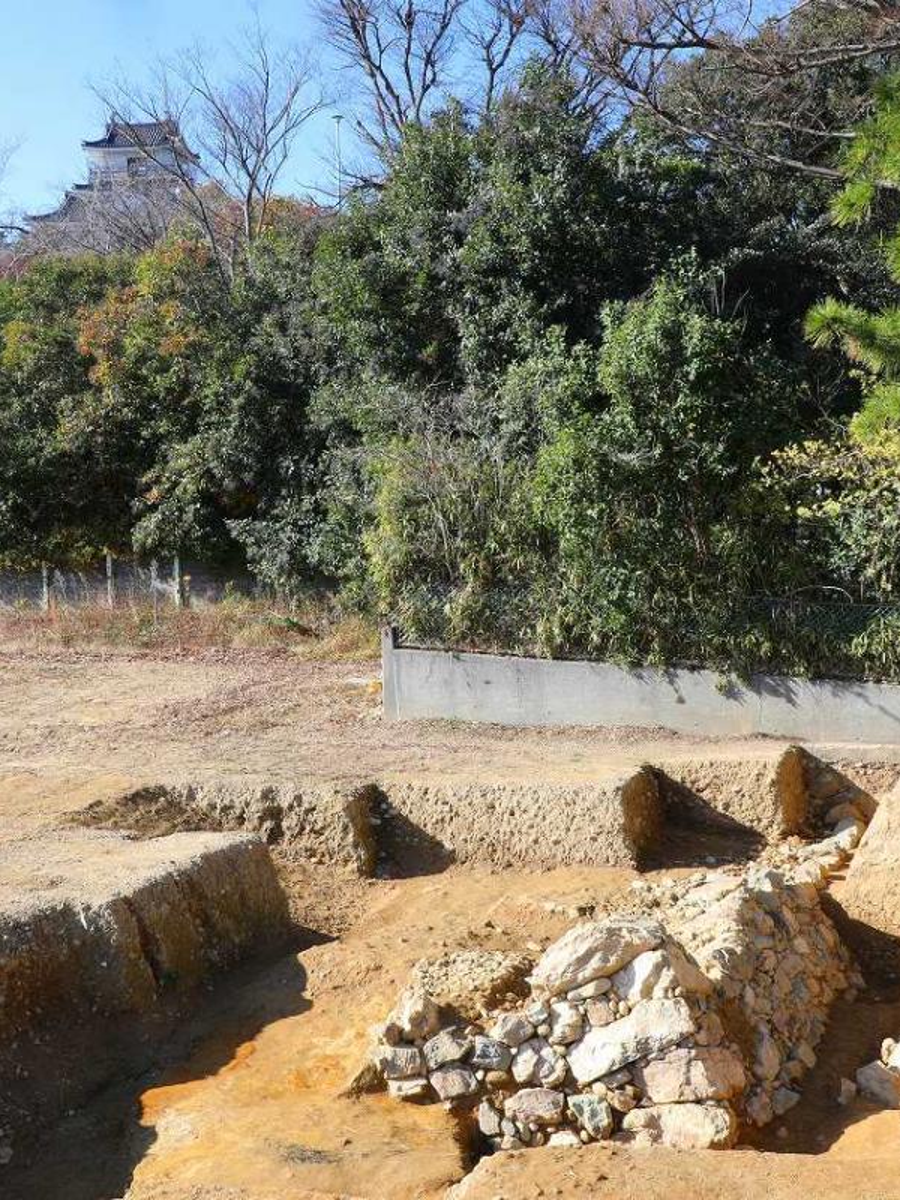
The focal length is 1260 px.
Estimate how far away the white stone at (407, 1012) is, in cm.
632.0
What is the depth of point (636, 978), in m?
6.090
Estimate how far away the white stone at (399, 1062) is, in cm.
621.1
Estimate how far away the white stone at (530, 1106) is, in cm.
596.9
